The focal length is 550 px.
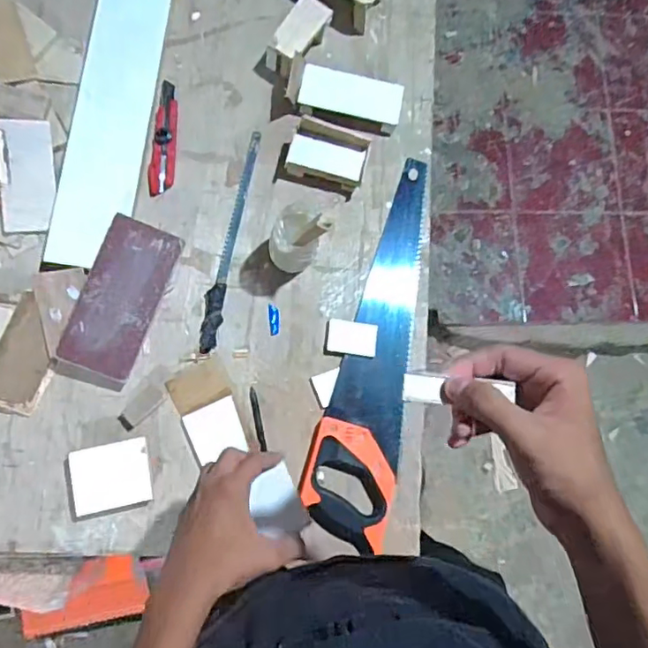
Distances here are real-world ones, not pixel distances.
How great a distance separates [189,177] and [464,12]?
1.140 m

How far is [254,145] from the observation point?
0.769m

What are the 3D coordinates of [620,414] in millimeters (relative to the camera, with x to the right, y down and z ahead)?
(778, 238, 1445)

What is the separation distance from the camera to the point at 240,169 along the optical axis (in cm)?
76.2

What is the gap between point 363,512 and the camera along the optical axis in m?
0.696

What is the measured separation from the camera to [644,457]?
1.448 metres

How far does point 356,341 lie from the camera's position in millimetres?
730

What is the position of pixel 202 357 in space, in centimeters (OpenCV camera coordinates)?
(-15.7, 4.3, 71.0)

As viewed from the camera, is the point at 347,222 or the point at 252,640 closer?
the point at 252,640

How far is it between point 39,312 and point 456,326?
968 mm

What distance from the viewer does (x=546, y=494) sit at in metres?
0.310

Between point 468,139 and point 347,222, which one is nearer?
point 347,222

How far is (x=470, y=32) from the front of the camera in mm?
1485

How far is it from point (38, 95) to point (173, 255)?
0.286 m

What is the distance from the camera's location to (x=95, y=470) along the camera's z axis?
64.9 centimetres

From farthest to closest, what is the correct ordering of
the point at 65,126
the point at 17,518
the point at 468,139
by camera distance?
the point at 468,139 → the point at 65,126 → the point at 17,518

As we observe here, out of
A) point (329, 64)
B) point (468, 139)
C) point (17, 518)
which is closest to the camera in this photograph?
point (17, 518)

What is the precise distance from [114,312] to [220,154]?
263mm

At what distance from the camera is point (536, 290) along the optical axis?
136.9 centimetres

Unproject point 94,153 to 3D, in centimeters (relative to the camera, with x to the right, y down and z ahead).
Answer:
(-30.2, -22.5, 72.3)

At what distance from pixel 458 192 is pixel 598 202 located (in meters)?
0.373

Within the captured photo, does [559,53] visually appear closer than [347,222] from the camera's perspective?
No

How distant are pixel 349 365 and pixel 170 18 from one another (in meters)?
0.550
